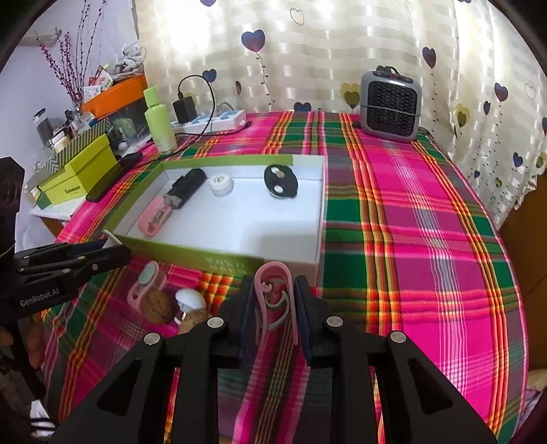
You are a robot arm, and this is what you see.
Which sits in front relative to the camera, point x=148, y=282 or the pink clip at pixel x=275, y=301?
pink clip at pixel x=275, y=301
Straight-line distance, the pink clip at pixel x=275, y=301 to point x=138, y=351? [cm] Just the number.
8.4
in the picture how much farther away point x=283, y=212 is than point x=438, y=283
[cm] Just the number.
8.1
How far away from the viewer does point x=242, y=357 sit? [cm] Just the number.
6.8
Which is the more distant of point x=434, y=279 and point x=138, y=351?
point x=434, y=279
